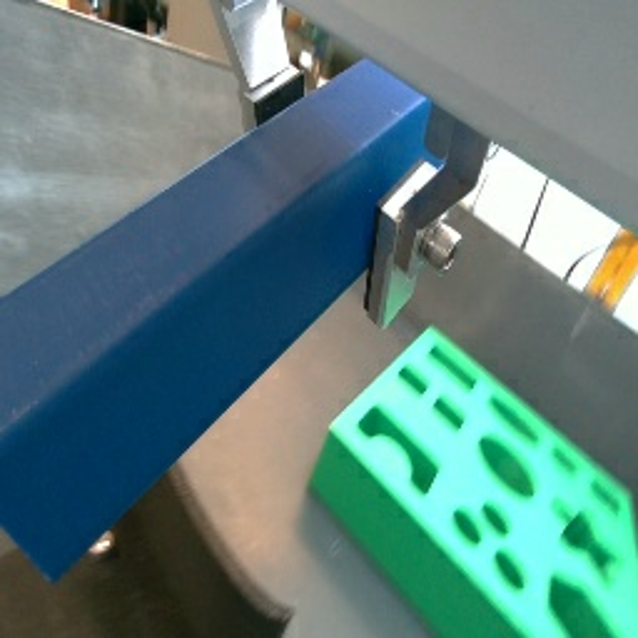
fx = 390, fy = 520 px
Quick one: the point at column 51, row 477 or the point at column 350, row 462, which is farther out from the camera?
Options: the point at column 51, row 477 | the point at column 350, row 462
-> the point at column 350, row 462
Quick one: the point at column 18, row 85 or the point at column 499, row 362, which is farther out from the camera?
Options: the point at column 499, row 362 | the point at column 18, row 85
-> the point at column 499, row 362
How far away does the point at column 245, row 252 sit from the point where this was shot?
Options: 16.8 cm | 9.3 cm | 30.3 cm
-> 9.3 cm
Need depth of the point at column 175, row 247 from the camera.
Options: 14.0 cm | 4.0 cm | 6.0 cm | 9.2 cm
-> 9.2 cm
